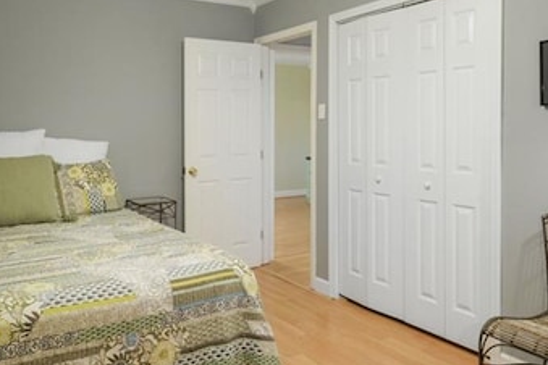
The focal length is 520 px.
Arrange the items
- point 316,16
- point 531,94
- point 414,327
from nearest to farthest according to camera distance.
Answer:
point 531,94, point 414,327, point 316,16

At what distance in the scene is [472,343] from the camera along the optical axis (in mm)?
2989

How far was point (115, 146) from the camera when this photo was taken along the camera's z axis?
165 inches

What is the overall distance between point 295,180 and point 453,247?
6.35 meters

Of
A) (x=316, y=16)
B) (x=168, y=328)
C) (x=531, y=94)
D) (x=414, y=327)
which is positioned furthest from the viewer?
(x=316, y=16)

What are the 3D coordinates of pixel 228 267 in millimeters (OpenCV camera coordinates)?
(-195, 359, 2235)

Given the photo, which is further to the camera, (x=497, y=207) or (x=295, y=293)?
(x=295, y=293)

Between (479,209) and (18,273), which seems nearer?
(18,273)

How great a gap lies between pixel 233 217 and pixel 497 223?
240 centimetres

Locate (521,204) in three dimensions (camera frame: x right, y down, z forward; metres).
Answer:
(1.26, 0.11, 2.67)

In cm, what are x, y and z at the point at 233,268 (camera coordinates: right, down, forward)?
(-17, 37, 225)

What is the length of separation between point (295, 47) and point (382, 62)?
10.3 ft

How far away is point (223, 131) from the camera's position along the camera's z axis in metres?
4.52

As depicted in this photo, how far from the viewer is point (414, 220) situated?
3273 mm

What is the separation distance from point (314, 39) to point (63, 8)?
1962mm

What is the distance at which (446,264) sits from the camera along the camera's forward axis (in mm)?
3092

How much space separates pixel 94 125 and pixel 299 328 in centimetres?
224

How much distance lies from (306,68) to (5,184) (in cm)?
684

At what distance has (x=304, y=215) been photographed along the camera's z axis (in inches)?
290

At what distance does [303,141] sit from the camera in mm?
9356

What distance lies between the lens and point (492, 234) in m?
2.81

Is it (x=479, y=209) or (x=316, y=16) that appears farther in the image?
(x=316, y=16)

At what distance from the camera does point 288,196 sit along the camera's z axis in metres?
9.21
